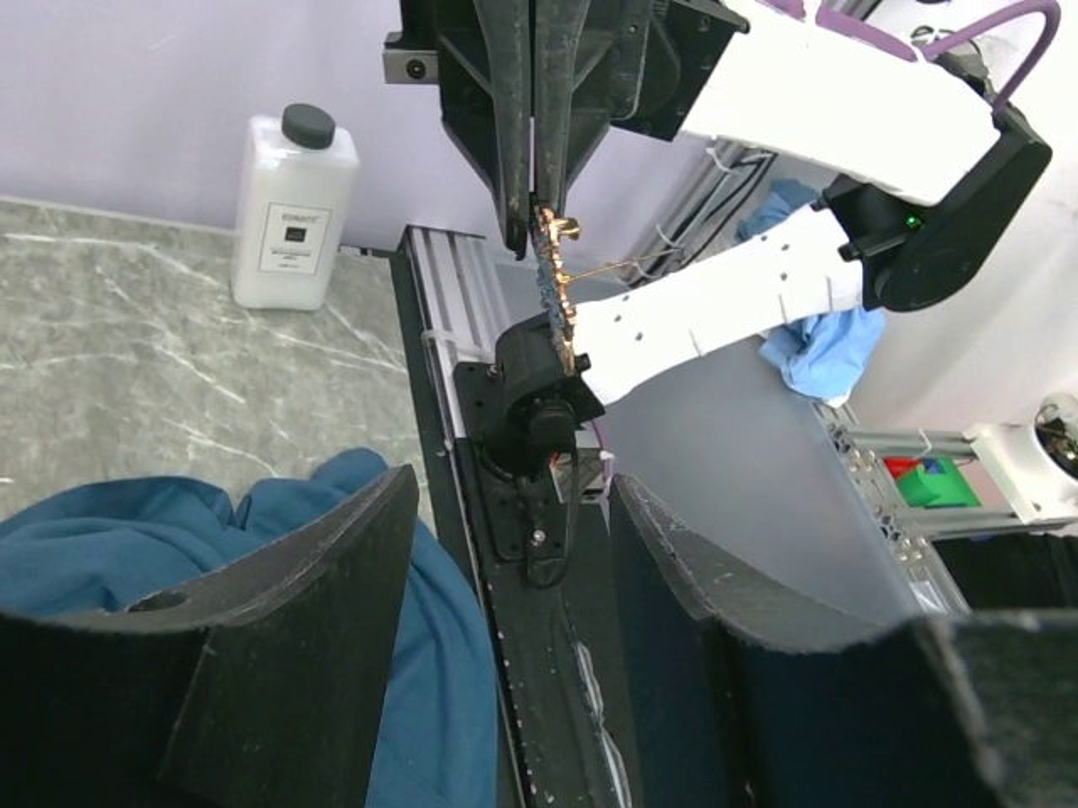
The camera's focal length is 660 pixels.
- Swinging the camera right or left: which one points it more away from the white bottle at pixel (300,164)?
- Right
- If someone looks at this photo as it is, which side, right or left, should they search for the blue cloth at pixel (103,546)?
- Left
